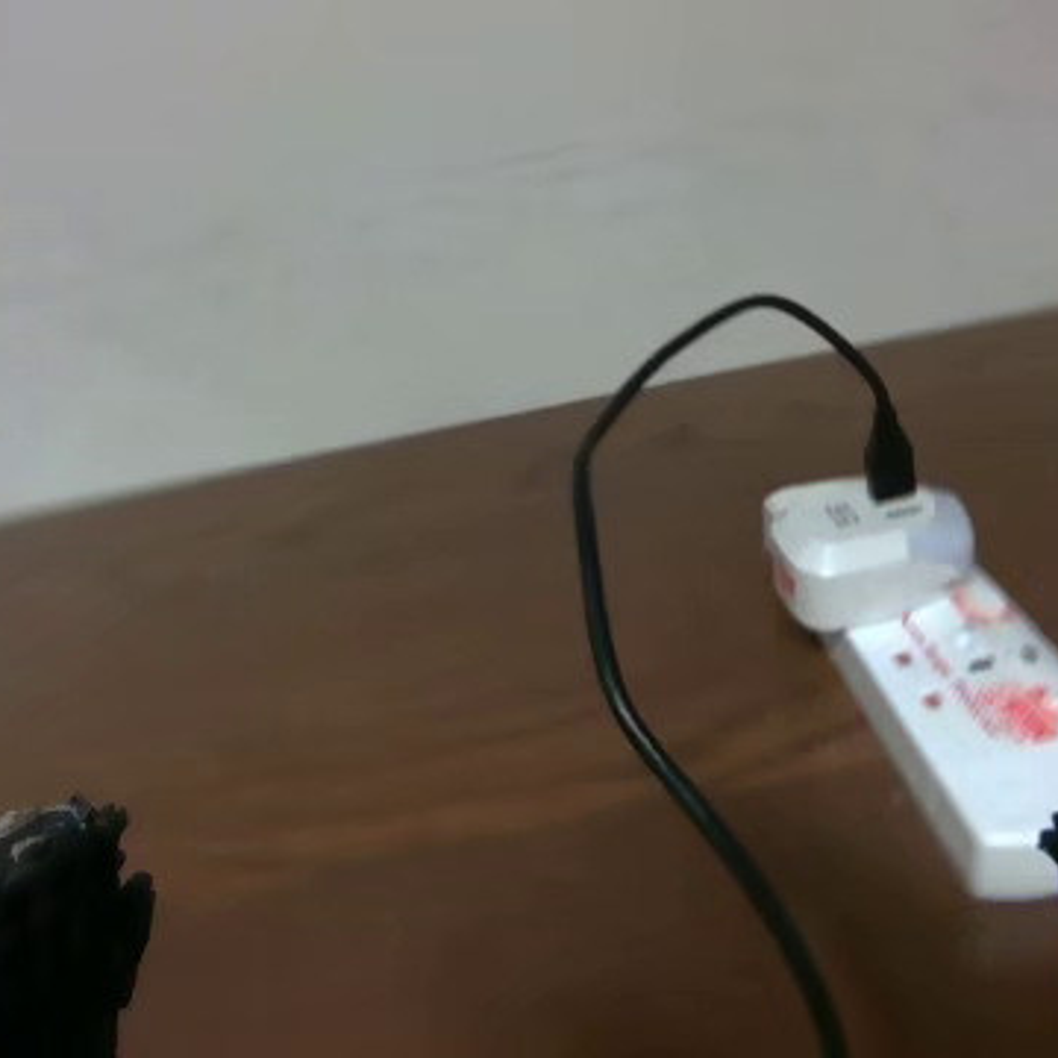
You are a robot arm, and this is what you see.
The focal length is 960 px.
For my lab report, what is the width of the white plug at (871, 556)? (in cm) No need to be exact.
About 7 centimetres

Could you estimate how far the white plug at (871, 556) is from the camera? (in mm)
About 329 millimetres

